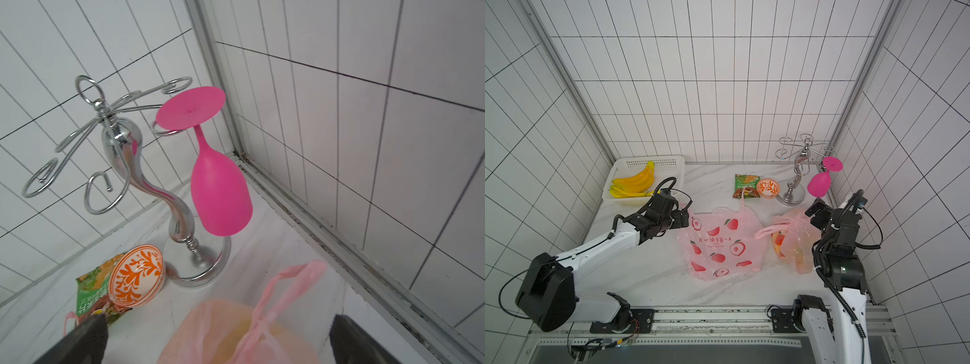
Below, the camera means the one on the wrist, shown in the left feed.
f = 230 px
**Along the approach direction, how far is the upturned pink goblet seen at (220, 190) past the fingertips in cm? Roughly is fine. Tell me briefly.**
Looks like 20 centimetres.

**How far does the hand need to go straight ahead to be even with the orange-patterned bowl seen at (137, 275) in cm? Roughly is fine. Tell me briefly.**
About 29 centimetres along the axis.

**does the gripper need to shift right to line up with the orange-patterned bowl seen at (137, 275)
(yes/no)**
no

